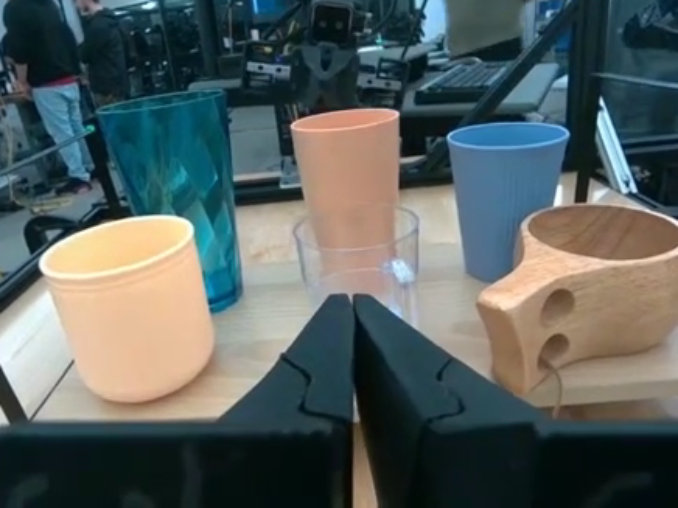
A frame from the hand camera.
the orange cup at (x=126, y=368) z-depth: 11.0 inches.
distance between the blue cup at (x=507, y=156) and the orange cup at (x=126, y=368): 10.5 inches.
the orange cup at (x=126, y=368) span across: 3.1 inches.
max dimension of the orange cup at (x=126, y=368): 4.6 inches.
